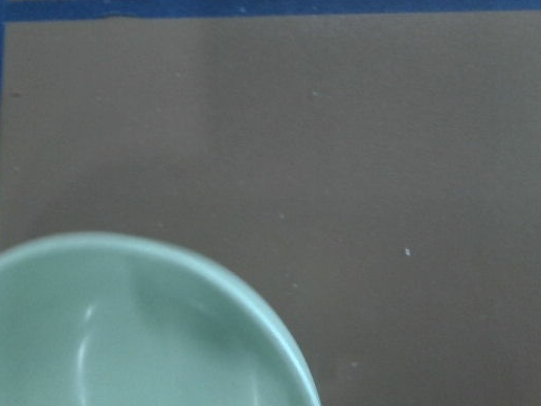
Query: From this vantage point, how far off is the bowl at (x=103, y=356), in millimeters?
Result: 196
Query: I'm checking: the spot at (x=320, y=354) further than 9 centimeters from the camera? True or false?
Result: True
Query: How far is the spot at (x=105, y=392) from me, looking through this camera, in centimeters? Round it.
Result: 20
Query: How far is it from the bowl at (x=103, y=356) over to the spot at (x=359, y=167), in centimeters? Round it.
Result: 13
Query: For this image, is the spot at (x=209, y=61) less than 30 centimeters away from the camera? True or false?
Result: True
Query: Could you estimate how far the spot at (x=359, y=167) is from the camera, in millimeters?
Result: 194
